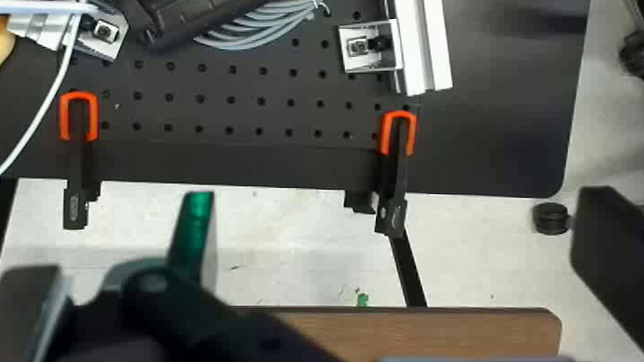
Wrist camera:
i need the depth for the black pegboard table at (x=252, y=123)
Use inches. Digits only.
22.5
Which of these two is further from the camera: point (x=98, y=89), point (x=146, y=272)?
point (x=98, y=89)
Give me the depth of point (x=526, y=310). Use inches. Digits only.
27.3
